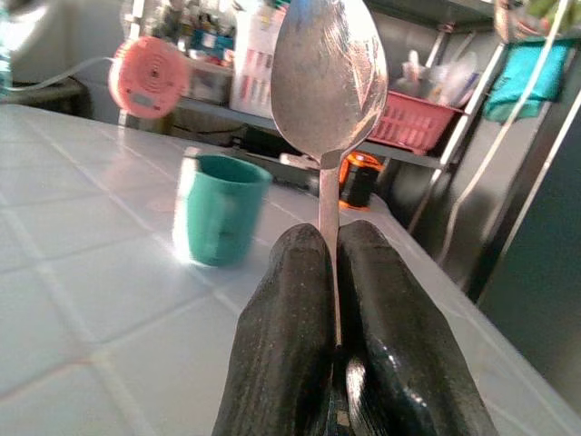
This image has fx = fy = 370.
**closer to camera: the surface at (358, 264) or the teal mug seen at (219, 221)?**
surface at (358, 264)

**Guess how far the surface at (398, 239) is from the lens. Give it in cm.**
57.9

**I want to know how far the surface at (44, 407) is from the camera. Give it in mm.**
194

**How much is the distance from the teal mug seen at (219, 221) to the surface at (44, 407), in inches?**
6.9

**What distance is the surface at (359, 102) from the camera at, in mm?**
117

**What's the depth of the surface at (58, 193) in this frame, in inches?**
16.5

